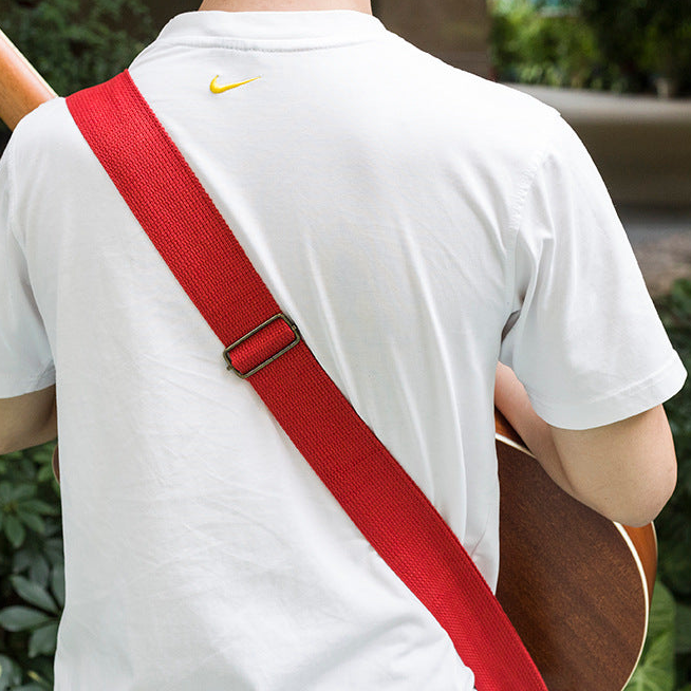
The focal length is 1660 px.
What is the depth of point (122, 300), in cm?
125.6
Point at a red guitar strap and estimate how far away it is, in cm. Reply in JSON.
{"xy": [316, 410], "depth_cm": 124.7}
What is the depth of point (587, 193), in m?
1.205
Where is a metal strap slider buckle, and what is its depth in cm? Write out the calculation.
Position in the image: (272, 355)
Opposite edges: (228, 369), (295, 324)
Size in the image = sqrt((295 - 228)**2 + (369 - 324)**2) = 81 px
Physical size ~ 6.0 cm
Depth = focal length * physical size / size in the image = 1660 * 6.0 / 81 = 123.0 cm
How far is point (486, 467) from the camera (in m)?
1.320
